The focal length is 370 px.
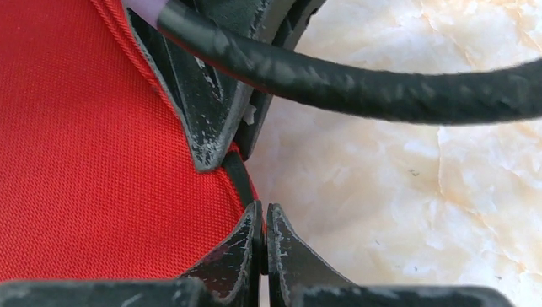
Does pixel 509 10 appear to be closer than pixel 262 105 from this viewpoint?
No

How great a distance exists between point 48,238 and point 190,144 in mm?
72

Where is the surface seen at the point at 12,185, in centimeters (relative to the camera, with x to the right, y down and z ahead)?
(-11.2, 1.4, 15.8)

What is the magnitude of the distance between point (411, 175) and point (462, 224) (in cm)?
4.6

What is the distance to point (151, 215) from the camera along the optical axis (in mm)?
162

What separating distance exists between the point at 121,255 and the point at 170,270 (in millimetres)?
22

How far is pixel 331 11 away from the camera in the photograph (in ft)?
0.97

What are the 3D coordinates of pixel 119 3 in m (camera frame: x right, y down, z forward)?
(-0.071, -0.070, 0.173)

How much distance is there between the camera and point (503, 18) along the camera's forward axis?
290 mm

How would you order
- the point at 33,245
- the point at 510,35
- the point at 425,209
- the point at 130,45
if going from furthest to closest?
the point at 510,35, the point at 425,209, the point at 130,45, the point at 33,245

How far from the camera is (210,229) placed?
161 mm

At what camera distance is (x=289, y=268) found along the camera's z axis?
84 millimetres

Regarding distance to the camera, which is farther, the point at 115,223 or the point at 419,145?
the point at 419,145

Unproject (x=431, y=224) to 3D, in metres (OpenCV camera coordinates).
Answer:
(0.109, 0.048, 0.244)

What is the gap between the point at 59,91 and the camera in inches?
6.73

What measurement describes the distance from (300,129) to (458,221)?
0.414 ft

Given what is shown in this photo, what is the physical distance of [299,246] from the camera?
0.10m

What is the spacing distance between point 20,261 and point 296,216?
0.16 m

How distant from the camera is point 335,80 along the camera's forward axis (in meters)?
0.06

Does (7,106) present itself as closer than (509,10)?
Yes

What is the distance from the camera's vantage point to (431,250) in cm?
23.9

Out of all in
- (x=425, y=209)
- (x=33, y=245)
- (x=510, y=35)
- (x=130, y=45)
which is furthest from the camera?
(x=510, y=35)

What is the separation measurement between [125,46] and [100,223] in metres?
0.08
